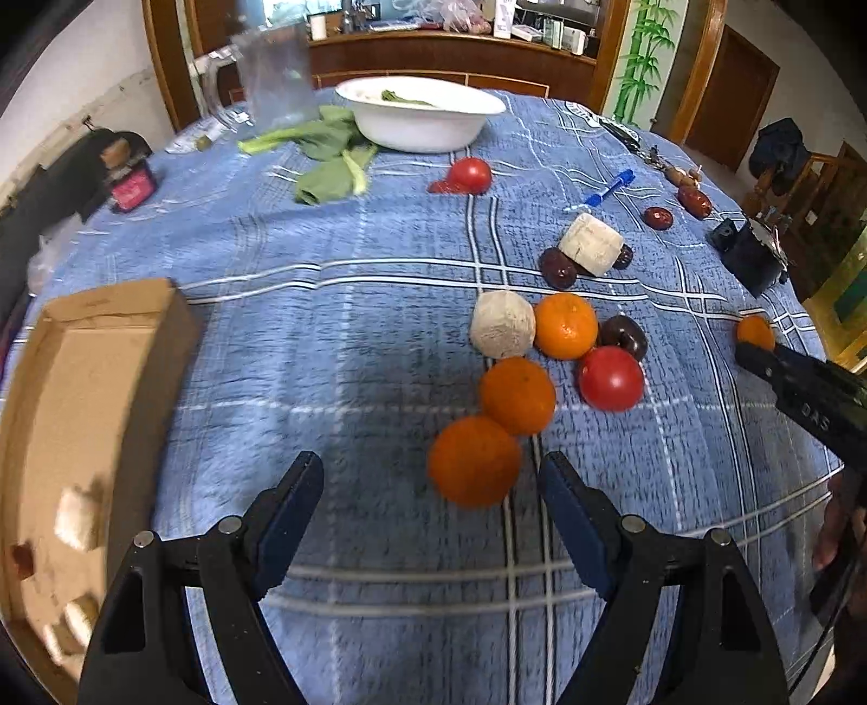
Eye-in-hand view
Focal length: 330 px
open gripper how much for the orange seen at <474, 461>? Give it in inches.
About 1.3 inches.
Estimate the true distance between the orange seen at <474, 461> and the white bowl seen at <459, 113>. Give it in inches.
About 9.5 inches.
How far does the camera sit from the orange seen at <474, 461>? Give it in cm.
About 11.0 centimetres.
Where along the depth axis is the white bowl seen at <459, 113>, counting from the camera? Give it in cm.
About 20.0 centimetres.
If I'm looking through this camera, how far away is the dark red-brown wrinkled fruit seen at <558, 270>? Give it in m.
About 0.174 metres.
